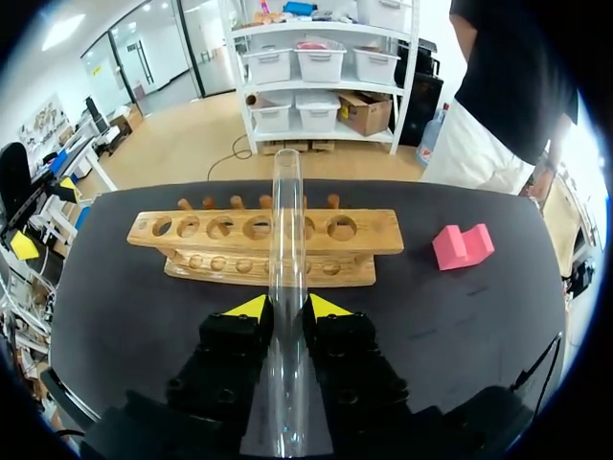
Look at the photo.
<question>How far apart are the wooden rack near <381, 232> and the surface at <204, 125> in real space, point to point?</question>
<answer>249.2 centimeters.</answer>
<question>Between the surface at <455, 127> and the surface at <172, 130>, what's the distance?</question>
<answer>281.2 centimeters.</answer>
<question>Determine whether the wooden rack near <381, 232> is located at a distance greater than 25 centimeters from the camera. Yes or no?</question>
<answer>No.</answer>
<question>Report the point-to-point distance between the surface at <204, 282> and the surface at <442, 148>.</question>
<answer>67.5 centimeters.</answer>
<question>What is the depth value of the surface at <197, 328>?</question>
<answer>17.8 centimeters.</answer>
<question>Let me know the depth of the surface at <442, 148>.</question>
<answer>46.3 centimeters.</answer>
